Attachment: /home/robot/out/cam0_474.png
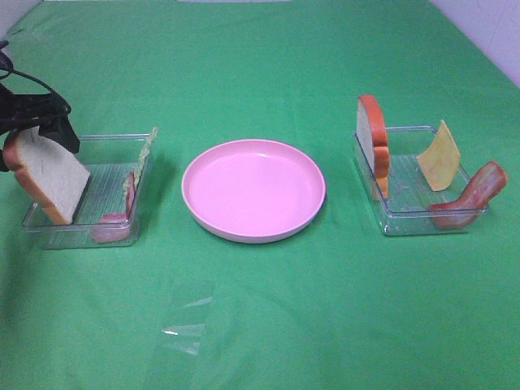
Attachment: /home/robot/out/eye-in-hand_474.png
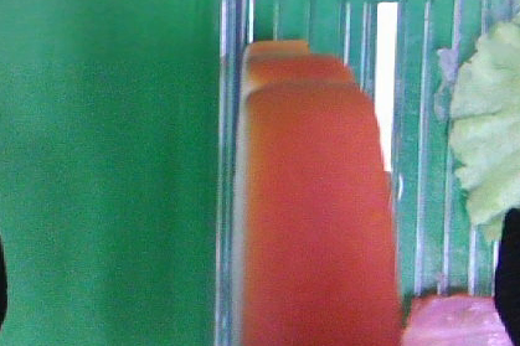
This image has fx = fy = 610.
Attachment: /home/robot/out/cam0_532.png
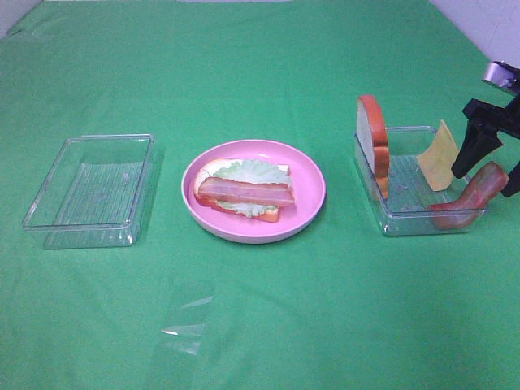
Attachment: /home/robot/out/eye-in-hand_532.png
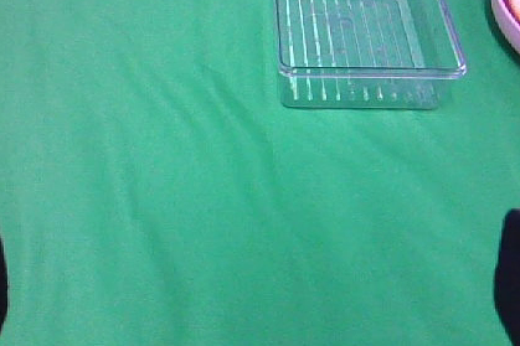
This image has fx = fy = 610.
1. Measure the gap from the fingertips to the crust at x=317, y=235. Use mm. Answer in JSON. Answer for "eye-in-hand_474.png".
{"result_mm": 45}
